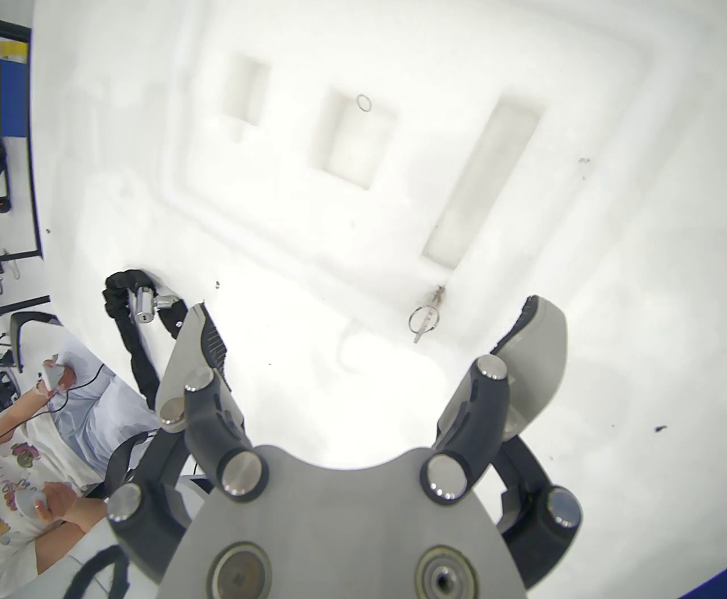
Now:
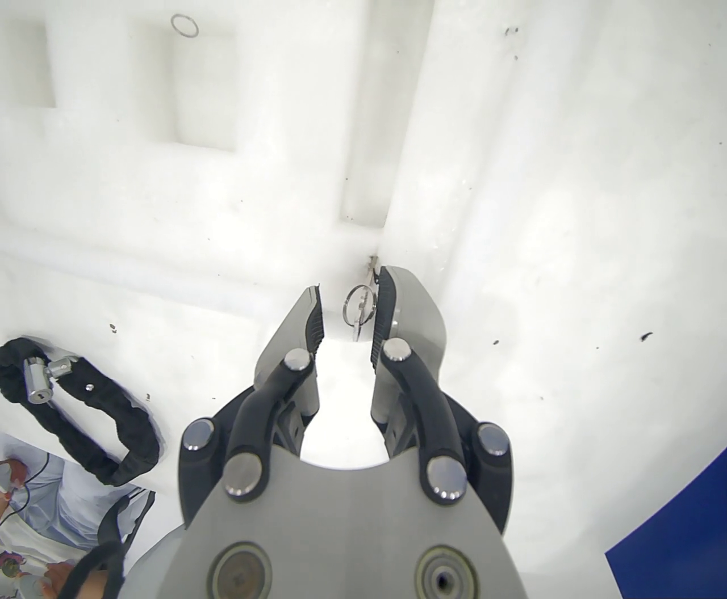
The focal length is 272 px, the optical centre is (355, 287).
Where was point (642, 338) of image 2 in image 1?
[656, 429]
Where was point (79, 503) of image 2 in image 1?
[106, 424]
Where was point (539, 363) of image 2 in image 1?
[556, 423]
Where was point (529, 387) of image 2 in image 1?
[542, 444]
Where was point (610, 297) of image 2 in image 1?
[634, 382]
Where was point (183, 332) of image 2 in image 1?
[269, 304]
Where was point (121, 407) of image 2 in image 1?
hidden
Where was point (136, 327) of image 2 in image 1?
[236, 289]
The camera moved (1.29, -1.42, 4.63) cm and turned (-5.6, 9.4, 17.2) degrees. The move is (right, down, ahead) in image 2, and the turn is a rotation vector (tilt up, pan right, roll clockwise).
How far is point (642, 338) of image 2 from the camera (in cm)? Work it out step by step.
Same point in image 1: (656, 429)
Lens distortion: too large to triangulate
Estimated depth ~ 16.2 cm
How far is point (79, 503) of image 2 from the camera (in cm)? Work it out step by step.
Same point in image 1: (106, 424)
Lens distortion: too large to triangulate
Estimated depth ~ 54.5 cm
